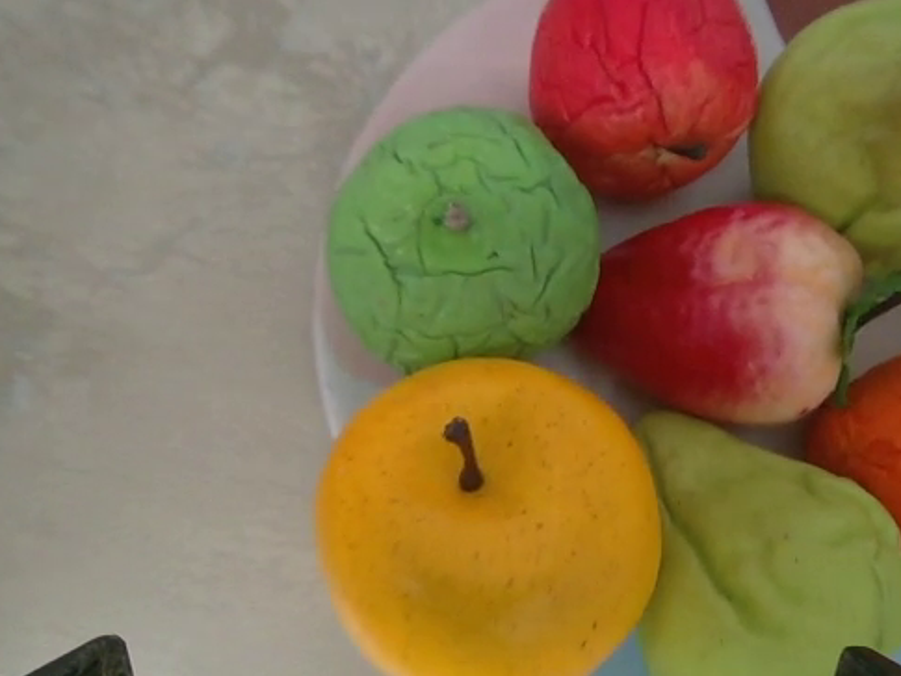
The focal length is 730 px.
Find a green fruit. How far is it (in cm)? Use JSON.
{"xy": [465, 225], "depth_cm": 16.1}
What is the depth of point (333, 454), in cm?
16.1
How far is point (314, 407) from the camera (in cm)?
22.3
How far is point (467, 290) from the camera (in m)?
0.17
